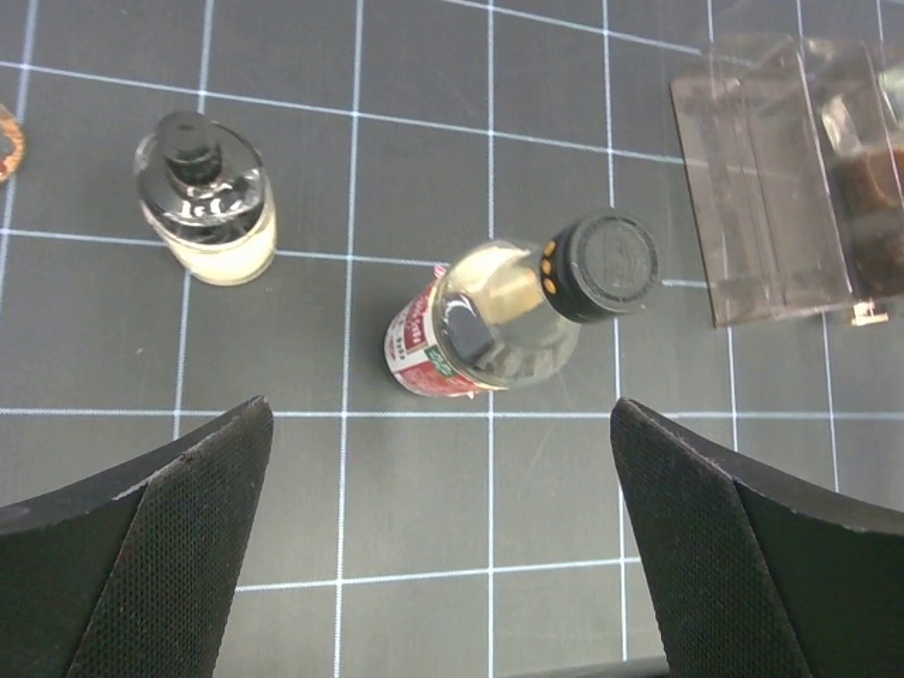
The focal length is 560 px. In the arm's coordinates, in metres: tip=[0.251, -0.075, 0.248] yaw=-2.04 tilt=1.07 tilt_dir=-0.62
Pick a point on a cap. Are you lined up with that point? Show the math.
Cap: pixel (601, 264)
Going straight down, the gripper lands at: (353, 426)
Gap right in the image ≈ 0.042 m
Gap up in the image ≈ 0.040 m
Image right, in the arm's axes = (cos(yaw), sin(yaw)) = (cos(-2.04), sin(-2.04)) = (-0.452, -0.892)
Image up, in the arm's axes = (-sin(yaw), cos(yaw)) = (0.892, -0.452)
Move = gap right × image right + gap up × image up = 0.042 × (-0.452, -0.892) + 0.040 × (0.892, -0.452) = (0.017, -0.056) m
Goal = tip + move = (0.251, -0.075) + (0.017, -0.056) = (0.268, -0.131) m
Length of the move = √(0.017² + (-0.056)²) = 0.059 m
Lined up (within 0.02 m)? 0.059 ≥ 0.02, so no
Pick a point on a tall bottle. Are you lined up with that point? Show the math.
Tall bottle: pixel (495, 325)
Going straight down, the gripper lands at: (353, 426)
Gap right in the image ≈ 0.035 m
Gap up in the image ≈ 0.036 m
Image right, in the arm's axes = (cos(yaw), sin(yaw)) = (cos(-2.04), sin(-2.04)) = (-0.452, -0.892)
Image up, in the arm's axes = (-sin(yaw), cos(yaw)) = (0.892, -0.452)
Move = gap right × image right + gap up × image up = 0.035 × (-0.452, -0.892) + 0.036 × (0.892, -0.452) = (0.016, -0.047) m
Goal = tip + move = (0.251, -0.075) + (0.016, -0.047) = (0.267, -0.122) m
Length of the move = √(0.016² + (-0.047)²) = 0.050 m
Lined up (within 0.02 m)? 0.050 ≥ 0.02, so no
